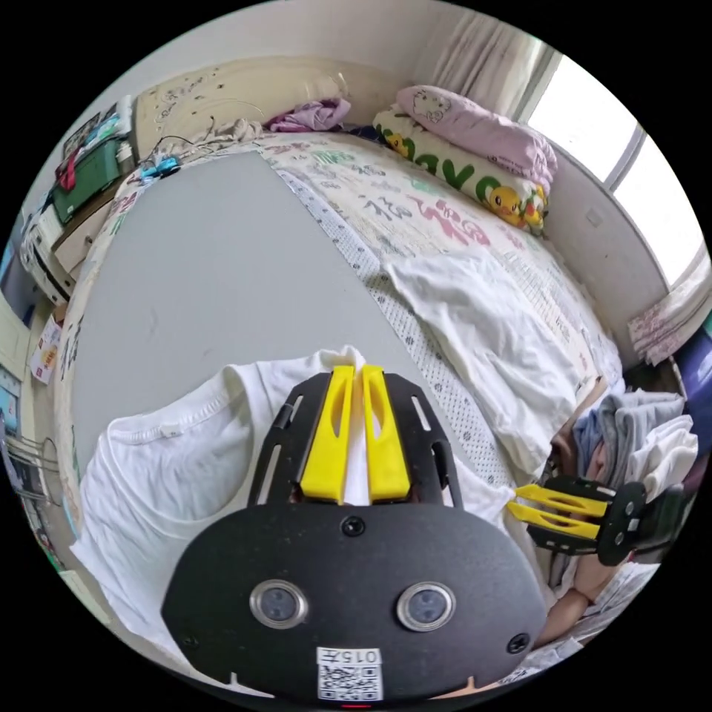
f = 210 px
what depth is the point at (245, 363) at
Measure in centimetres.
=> About 18.1cm from the camera.
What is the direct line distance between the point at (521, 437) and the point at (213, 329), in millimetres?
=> About 371mm.
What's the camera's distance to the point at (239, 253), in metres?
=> Depth: 0.237m.
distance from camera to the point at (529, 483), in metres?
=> The depth is 0.190m.
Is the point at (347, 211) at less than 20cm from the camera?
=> No.
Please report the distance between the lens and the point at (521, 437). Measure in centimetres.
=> Roughly 19.4cm.
